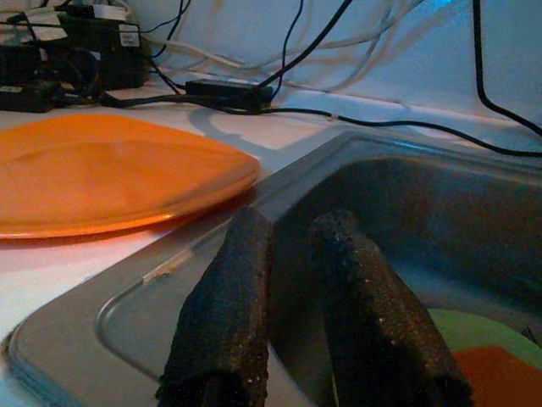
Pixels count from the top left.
Between the point at (357,330) and the point at (424,53), the one closer to the camera is the point at (357,330).
Between the point at (100,37) and the point at (61,323), the one closer to the camera is the point at (61,323).
Between the point at (452,79) and the point at (269,56), the one closer to the camera is the point at (452,79).
The distance between the lens and the point at (135,220) is 193 millimetres.
A string stretched from the point at (269,56) to the point at (61,323) would measure 491 millimetres.
The direct distance between the point at (452,79) and the point at (357,330) works out to 464 millimetres.
